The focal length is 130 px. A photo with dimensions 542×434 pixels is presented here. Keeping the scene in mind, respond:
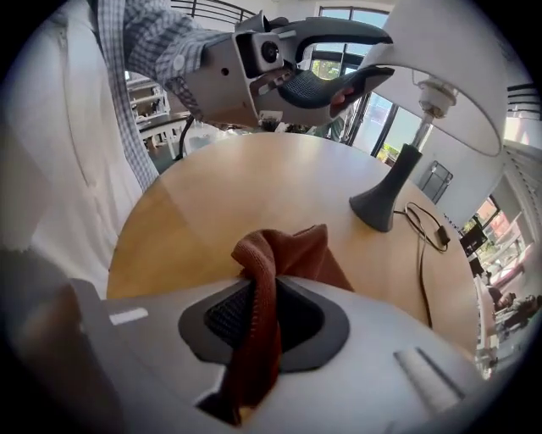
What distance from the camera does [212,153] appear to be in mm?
288

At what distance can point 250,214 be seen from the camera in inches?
6.26

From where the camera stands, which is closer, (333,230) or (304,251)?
(304,251)

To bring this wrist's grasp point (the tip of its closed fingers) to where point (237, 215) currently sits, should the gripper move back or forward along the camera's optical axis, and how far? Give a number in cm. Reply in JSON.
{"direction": "forward", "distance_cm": 4.8}

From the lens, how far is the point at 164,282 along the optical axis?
0.287 ft

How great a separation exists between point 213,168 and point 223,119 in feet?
0.495

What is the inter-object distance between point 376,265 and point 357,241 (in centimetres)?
4.0

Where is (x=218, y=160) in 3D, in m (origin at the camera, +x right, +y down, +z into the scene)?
(-0.114, -0.116, 0.259)

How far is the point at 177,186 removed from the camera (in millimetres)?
184

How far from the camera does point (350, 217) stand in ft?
0.580

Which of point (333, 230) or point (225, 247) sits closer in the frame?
point (225, 247)

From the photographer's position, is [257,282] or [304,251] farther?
[304,251]

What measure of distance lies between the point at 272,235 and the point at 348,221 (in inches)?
4.99

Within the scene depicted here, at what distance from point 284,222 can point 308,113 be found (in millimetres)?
116

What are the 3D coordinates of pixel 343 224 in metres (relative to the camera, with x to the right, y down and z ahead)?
(0.105, 0.016, 0.165)

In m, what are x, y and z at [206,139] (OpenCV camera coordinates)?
(-1.495, -1.739, 2.576)

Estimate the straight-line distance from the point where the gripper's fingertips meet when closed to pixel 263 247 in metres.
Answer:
0.024

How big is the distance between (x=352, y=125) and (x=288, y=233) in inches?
157.54

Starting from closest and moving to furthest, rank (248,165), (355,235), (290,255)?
(290,255), (355,235), (248,165)

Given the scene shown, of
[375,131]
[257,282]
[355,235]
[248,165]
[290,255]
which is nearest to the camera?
[257,282]

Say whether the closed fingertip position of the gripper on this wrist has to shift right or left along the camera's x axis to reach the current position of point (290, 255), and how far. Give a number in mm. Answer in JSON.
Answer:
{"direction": "right", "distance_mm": 27}

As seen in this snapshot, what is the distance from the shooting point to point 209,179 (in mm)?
206

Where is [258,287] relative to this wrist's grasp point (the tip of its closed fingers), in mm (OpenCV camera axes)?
(-2, 6, -15)

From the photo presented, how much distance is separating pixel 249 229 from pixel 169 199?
0.439 ft

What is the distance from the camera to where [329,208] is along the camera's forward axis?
18.4 centimetres

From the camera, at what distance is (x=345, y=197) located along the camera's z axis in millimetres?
213

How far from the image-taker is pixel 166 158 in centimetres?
181.8
